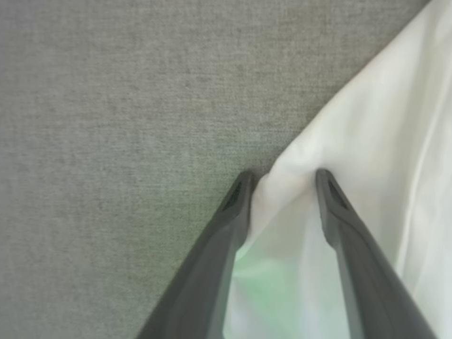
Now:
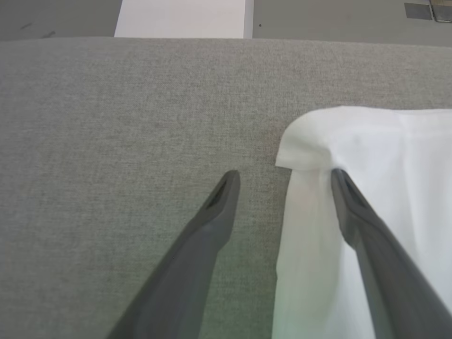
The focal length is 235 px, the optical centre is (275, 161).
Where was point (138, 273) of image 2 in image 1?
[210, 38]
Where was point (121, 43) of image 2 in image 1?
out of view
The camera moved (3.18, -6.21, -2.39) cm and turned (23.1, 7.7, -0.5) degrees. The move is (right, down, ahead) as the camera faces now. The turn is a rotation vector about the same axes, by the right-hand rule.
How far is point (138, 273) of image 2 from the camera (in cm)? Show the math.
Same point in image 1: (210, 38)
Lens distortion: small
Corrected for the turn = (210, 38) rotated by (-23.1, -7.7, 0.5) degrees = (185, 139)
Shift in y = 139 - 273 = -134 px
Pixels from centre = 139 - 161 = -22 px
Depth = (focal length · move down - pixels from centre · move ahead) / shift = (235 · (-6.21) - (-22) · (-2.39)) / (-134) = (-1459.35 - 52.58) / (-134) = -1511.93 / (-134) = 11.3 cm
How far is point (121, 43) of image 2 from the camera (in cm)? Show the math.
Same point in image 1: out of view, so can't triangulate
Depth ≈ 14.3 cm
